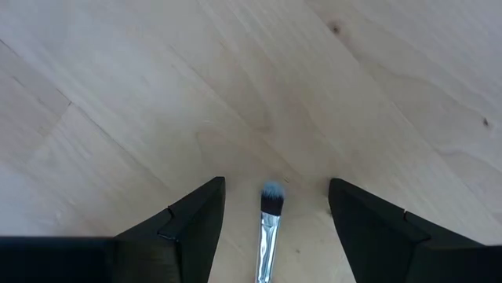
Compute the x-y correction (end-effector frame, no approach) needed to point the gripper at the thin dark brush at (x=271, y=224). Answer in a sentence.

The sideways and vertical offset from the gripper's axis to the thin dark brush at (x=271, y=224) is 3 mm to the left and 10 mm down.

